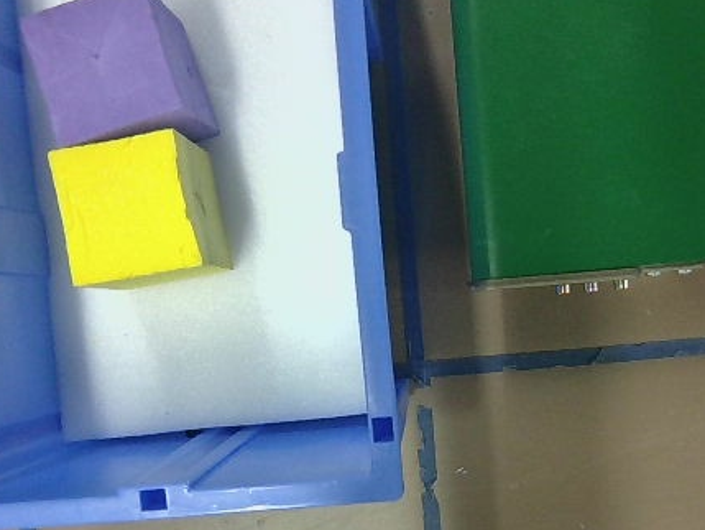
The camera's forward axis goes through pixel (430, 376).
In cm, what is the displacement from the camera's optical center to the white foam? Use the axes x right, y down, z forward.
-9.5, -1.8, 40.7
